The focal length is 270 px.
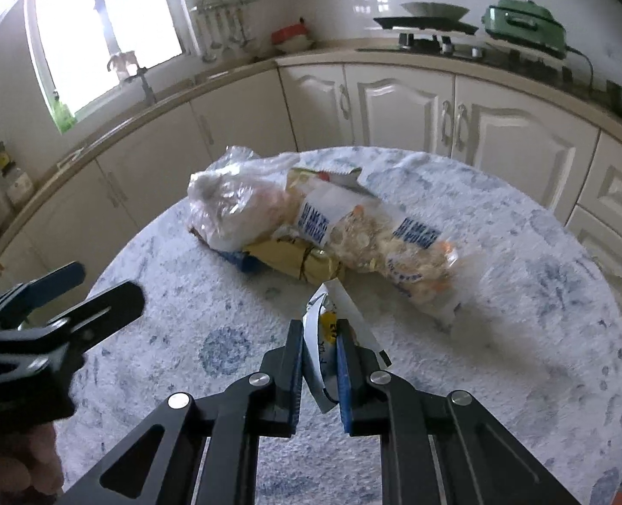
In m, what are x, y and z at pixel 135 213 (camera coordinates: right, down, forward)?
(-0.733, -0.169, 0.925)

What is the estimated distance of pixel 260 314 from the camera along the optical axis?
7.32 inches

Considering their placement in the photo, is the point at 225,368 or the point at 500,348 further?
the point at 225,368

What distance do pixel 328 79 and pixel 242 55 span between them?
880 mm

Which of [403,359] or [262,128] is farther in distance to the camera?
[262,128]

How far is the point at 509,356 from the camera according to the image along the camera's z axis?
12.4 cm

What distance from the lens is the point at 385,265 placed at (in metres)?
0.146

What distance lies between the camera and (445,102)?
1.887ft

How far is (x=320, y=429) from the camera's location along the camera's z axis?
12.4 centimetres

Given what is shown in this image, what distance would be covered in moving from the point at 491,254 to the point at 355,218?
12.3 cm

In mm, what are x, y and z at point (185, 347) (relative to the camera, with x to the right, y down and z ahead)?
(-96, 71, 176)

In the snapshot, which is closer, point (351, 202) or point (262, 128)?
point (351, 202)

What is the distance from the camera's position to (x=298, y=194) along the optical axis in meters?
0.173

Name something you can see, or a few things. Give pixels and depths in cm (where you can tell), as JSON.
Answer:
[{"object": "crumpled clear plastic bag", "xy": [232, 204]}, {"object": "patterned cloth", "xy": [515, 342], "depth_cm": 12.8}, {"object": "yellow packet", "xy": [296, 259], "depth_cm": 18.5}]

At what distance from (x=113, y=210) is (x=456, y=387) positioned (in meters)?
1.171

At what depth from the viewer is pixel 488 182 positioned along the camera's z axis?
0.787 feet

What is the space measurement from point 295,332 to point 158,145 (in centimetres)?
106.1

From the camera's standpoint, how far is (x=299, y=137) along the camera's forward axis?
4.004 feet
